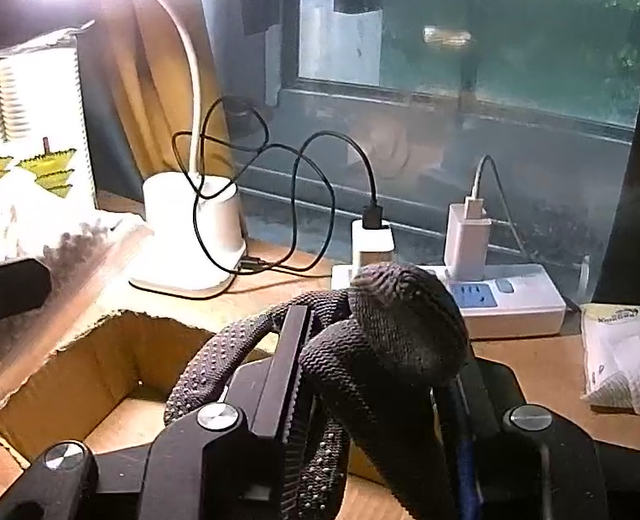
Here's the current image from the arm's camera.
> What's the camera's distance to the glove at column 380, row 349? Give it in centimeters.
Roughly 9.7 cm from the viewpoint.
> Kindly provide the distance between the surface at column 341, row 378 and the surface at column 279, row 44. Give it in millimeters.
About 518 mm apart.
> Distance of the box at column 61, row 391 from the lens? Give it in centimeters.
About 28.0 cm from the camera.
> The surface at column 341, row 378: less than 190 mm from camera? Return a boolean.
true
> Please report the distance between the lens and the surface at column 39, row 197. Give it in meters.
I'd say 0.195 m.
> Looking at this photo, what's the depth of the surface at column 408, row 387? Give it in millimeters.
Its depth is about 96 mm.
